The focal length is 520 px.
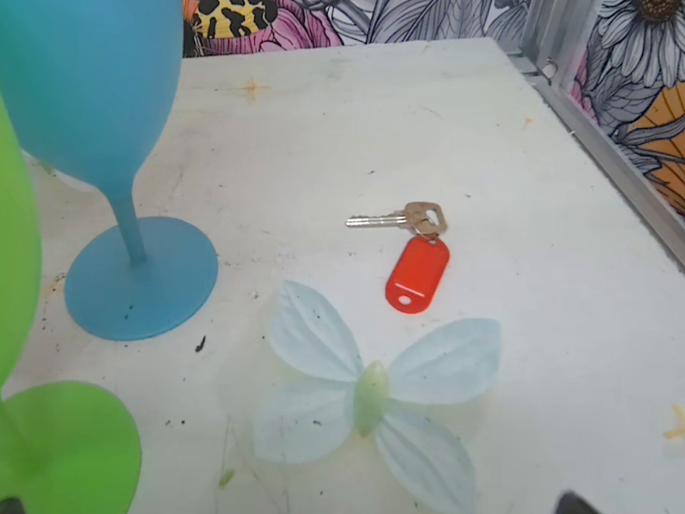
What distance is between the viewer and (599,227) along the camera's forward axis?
0.293m

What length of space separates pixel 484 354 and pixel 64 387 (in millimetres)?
179

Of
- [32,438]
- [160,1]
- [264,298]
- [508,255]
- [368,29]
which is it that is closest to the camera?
[160,1]

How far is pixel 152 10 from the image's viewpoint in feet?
0.491

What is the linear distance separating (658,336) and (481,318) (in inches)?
3.01

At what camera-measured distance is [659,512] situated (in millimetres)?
203

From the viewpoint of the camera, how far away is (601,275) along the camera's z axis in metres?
0.272

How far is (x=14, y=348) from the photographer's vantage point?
0.393ft

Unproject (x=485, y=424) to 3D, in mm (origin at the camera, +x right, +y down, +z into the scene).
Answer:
(55, 61, 218)

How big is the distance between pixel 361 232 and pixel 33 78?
0.175 meters

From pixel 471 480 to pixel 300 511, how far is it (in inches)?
2.51

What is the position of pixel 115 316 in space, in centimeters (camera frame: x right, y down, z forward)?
(-10.6, 2.6, 23.5)

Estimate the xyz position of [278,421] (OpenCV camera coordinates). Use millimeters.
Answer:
(-27, 61, 211)

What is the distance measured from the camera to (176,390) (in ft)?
0.708

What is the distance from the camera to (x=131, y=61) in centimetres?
15.1

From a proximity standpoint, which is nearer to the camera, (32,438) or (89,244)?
(32,438)

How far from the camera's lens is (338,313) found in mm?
246

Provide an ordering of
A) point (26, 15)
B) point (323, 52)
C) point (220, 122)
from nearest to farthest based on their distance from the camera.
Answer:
1. point (26, 15)
2. point (220, 122)
3. point (323, 52)

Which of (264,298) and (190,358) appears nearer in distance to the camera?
(190,358)

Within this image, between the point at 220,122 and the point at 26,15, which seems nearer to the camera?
the point at 26,15

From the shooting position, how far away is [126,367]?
221 mm

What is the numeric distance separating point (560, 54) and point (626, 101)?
6.8 centimetres
